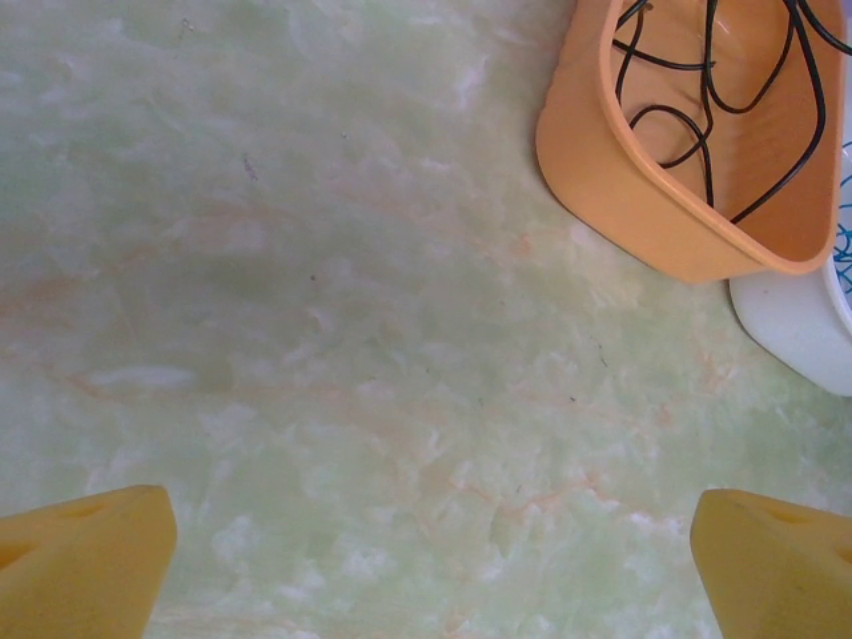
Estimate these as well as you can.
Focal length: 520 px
- How far left/right must the TCP travel to sit in line with the orange tray located at x=599, y=160?
- 0.073 m right to line up with the orange tray located at x=599, y=160.
- Looking down the gripper's axis, how far ahead of the tips is the orange tray located at x=599, y=160?
- About 0.169 m.
